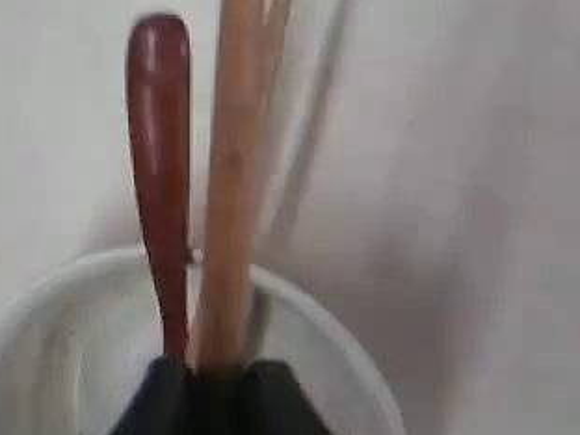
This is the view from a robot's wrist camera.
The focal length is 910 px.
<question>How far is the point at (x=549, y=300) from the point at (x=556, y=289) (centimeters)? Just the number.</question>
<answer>0.4</answer>
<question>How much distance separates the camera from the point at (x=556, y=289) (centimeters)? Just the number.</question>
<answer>27.8</answer>
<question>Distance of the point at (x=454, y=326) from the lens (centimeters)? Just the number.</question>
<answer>28.3</answer>
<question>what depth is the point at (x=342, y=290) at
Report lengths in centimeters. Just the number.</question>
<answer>28.5</answer>
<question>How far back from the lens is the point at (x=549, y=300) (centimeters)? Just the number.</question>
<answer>27.9</answer>
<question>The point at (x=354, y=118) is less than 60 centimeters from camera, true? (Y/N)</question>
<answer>Y</answer>
